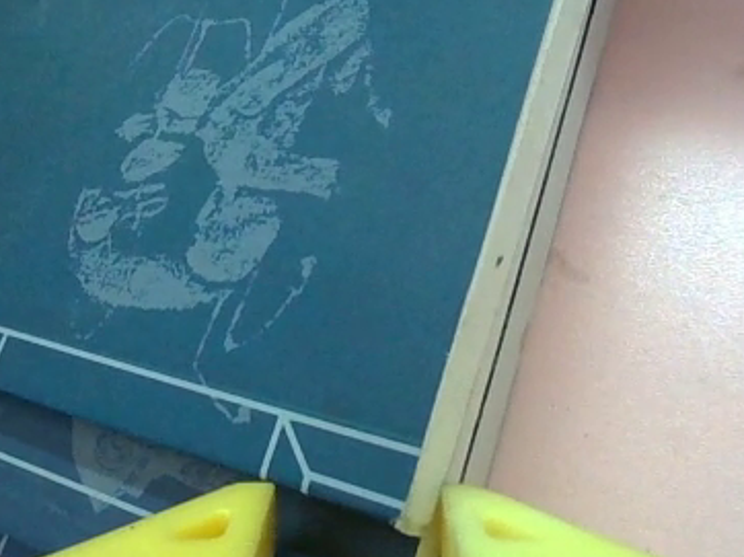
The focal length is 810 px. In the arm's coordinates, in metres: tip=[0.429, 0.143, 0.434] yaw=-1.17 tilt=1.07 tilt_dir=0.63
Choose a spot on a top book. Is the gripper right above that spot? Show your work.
Top book: at (153, 130)
Spot straight below the gripper: (359, 527)
Offset right in the image ≈ -0.027 m
Offset up in the image ≈ 0.056 m
Image right, in the arm's axes = (cos(yaw), sin(yaw)) = (cos(-1.17), sin(-1.17)) = (0.390, -0.921)
Image up, in the arm's axes = (-sin(yaw), cos(yaw)) = (0.921, 0.390)
Move = offset right × image right + offset up × image up = -0.027 × (0.390, -0.921) + 0.056 × (0.921, 0.390) = (0.041, 0.047) m
Target = tip + move = (0.429, 0.143) + (0.041, 0.047) = (0.470, 0.190) m
Distance to move = √(0.041² + 0.047²) = 0.062 m
Lined up (within 0.02 m)? 0.062 ≥ 0.02, so no
